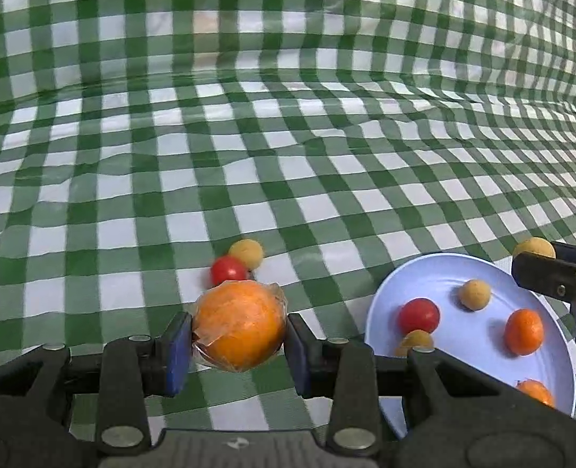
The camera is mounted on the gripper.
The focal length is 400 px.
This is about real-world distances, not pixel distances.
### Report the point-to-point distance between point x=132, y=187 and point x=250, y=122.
0.172 meters

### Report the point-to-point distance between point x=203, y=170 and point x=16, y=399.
0.336 meters

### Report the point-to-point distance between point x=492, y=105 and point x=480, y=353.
0.493 meters

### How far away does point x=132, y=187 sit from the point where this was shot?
0.345 meters

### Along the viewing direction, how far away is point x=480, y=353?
0.285 meters

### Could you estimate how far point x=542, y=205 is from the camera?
0.453 meters

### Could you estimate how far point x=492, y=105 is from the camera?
0.602 meters

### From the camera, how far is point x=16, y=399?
0.059 meters

